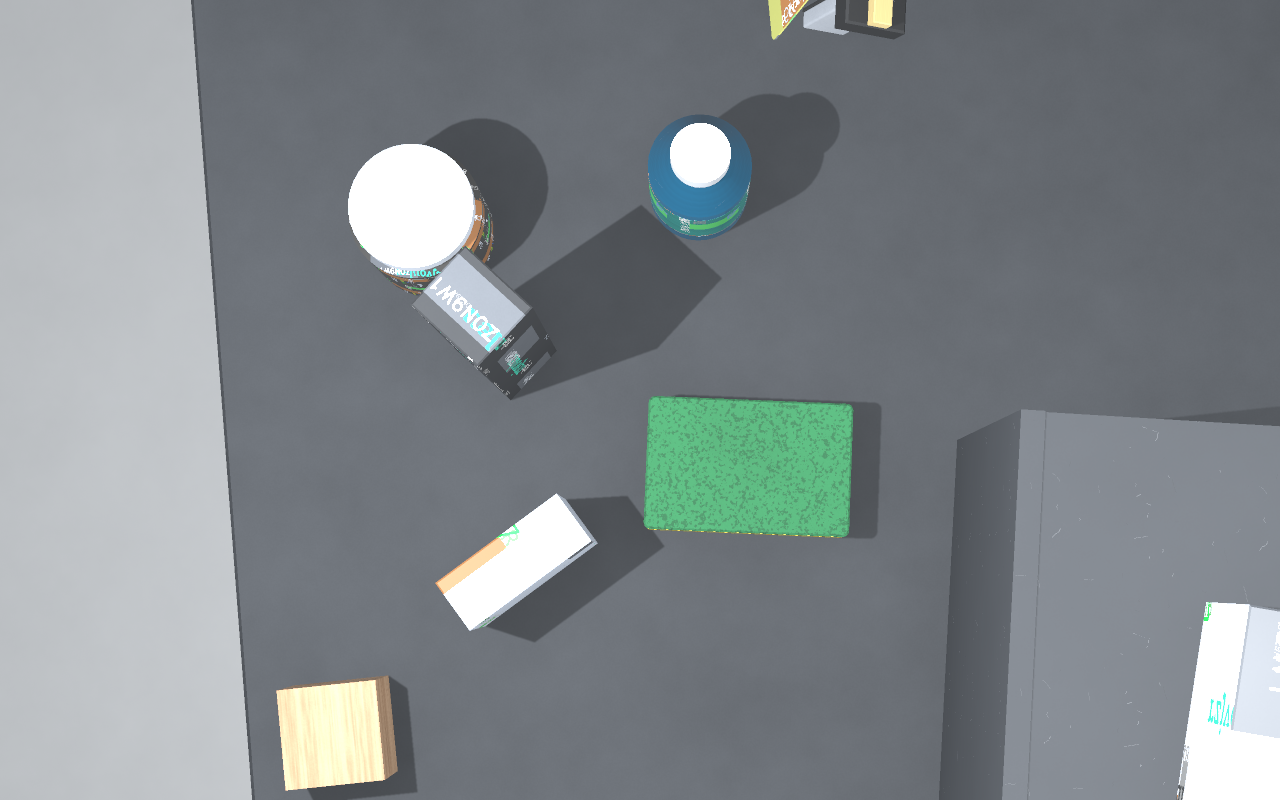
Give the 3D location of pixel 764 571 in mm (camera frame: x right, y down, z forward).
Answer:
(67, 92, 1169)

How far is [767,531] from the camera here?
1141 millimetres

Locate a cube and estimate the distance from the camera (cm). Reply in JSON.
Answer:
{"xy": [337, 732], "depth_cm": 111.6}

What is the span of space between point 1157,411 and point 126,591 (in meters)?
0.94

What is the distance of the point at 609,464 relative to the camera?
1.18m

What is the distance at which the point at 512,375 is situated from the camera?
1107mm

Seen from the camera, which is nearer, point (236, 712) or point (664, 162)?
point (664, 162)

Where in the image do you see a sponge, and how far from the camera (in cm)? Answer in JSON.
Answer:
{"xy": [748, 466], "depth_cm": 114.3}

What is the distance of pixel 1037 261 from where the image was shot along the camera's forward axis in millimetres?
1180

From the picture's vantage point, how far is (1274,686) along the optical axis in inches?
34.24

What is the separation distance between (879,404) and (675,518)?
130mm

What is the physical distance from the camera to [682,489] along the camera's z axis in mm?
1143

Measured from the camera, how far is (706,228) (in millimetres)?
1144

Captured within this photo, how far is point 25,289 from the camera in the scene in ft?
5.91

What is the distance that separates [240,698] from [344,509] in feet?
2.11

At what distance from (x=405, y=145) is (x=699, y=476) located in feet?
0.75

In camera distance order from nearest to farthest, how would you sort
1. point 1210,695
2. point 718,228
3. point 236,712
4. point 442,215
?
1. point 1210,695
2. point 442,215
3. point 718,228
4. point 236,712

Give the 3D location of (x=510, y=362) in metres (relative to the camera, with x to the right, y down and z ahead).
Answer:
(-0.063, -0.018, 1.064)

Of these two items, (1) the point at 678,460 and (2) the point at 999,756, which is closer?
(2) the point at 999,756
